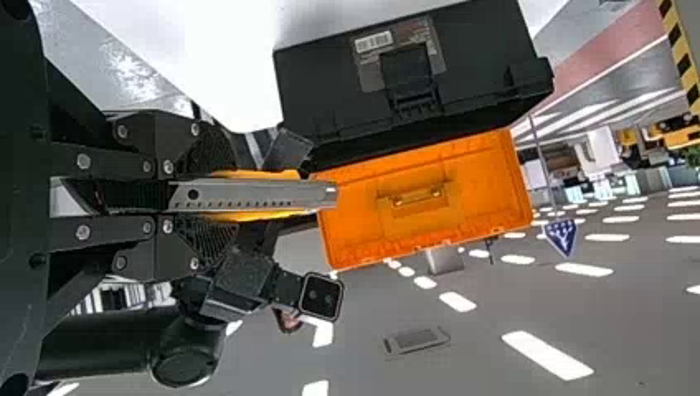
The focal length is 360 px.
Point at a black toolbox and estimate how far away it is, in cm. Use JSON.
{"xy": [426, 78], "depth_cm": 44.8}
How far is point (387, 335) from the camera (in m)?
4.854
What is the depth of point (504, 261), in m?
7.449
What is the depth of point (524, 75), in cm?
43.8
